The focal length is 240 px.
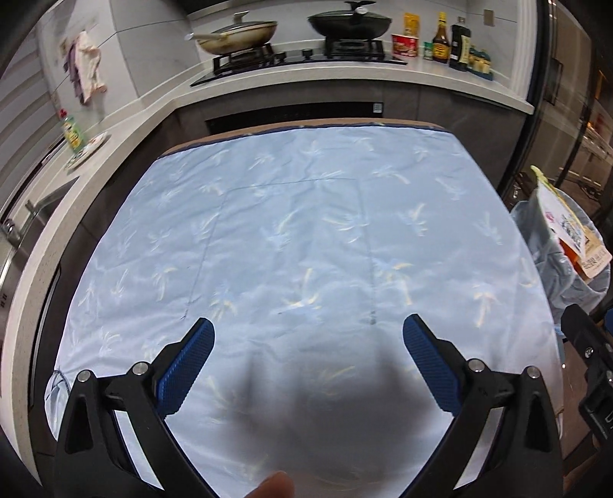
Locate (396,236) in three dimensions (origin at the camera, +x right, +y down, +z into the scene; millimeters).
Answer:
(97, -14, 242)

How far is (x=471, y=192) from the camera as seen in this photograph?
27.0 centimetres

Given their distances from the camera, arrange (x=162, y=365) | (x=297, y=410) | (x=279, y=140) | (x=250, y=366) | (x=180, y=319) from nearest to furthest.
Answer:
1. (x=162, y=365)
2. (x=297, y=410)
3. (x=250, y=366)
4. (x=180, y=319)
5. (x=279, y=140)

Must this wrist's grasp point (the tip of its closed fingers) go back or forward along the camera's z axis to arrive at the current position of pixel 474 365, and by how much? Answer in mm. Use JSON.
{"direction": "back", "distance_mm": 68}

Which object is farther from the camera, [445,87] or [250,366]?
[445,87]

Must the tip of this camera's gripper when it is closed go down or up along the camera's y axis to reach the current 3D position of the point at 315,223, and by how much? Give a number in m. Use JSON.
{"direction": "up", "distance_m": 0.064}

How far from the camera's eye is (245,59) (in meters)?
0.691

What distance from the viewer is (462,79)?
49.3 centimetres

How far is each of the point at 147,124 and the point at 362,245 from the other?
654 mm

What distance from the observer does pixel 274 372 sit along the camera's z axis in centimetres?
17.6

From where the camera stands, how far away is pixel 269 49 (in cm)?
75.0

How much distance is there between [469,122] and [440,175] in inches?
23.46

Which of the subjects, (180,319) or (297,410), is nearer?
(297,410)

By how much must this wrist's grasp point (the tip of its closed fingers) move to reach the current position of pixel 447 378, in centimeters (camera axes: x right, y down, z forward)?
(5.1, 1.2, -6.6)

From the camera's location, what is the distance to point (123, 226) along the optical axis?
1.077ft

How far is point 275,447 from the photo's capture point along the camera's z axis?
5.38 inches

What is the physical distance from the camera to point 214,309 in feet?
0.708

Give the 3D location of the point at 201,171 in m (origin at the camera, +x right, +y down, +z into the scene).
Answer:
(-0.189, -0.138, 0.376)

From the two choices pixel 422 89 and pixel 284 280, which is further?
pixel 422 89

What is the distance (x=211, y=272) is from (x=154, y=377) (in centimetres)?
18.9

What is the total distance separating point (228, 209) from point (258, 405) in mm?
238

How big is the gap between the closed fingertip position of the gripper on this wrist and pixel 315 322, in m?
0.075

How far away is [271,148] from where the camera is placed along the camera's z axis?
381 mm

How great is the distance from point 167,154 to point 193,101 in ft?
0.916

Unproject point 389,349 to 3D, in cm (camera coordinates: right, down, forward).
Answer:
(6.9, 8.4, 17.6)

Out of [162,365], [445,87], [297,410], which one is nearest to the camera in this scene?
[162,365]

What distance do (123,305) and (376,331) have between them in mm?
298
